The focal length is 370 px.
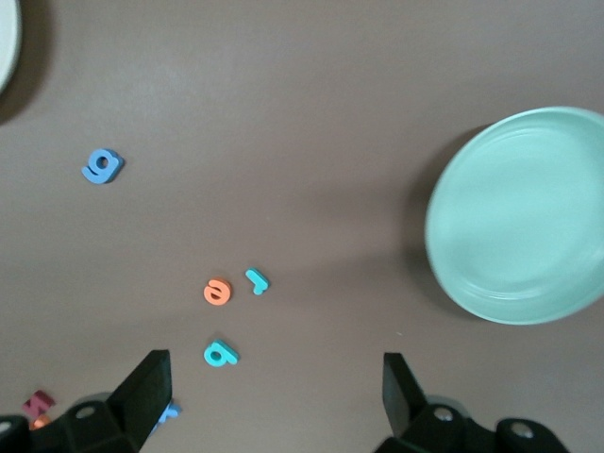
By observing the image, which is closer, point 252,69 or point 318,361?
point 252,69

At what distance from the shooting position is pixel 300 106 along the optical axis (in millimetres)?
322

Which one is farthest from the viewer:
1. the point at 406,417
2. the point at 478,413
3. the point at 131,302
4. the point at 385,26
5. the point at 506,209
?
the point at 478,413

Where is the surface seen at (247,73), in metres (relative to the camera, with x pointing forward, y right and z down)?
(0.316, -0.049, -0.134)

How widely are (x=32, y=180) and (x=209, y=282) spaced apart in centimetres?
18.9

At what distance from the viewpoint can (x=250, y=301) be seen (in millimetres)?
368

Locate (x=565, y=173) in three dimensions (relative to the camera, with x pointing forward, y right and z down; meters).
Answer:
(0.334, 0.242, -0.051)

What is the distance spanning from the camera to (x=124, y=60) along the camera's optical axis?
0.313 metres

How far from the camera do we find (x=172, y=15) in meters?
0.304

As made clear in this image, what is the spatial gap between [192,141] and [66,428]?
0.881ft

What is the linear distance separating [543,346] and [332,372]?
0.735ft

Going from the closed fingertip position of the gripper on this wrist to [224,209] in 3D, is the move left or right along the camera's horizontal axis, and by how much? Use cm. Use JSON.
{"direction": "left", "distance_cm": 6.5}

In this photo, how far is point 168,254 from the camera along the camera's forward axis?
35.6cm

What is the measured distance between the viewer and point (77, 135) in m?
0.328

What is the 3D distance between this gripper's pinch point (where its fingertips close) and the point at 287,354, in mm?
232

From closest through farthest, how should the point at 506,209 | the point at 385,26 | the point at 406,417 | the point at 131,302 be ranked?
the point at 406,417, the point at 385,26, the point at 506,209, the point at 131,302

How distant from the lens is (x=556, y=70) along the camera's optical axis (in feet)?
1.036

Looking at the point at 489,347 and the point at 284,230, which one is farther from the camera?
the point at 489,347

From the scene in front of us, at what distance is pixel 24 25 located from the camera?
0.307 m

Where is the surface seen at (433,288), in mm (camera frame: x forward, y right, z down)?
(365, 130, 61)

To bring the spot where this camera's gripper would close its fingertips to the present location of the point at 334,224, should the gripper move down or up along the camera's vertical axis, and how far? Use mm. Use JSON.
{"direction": "up", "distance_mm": 63}

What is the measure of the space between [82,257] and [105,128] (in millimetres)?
128

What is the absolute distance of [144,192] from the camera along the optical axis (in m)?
0.341

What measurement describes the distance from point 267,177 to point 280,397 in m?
0.239

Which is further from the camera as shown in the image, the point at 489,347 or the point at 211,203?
the point at 489,347

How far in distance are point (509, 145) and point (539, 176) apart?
0.043 meters

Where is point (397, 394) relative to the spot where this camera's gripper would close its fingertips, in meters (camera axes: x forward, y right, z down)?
(-0.040, 0.043, -0.003)
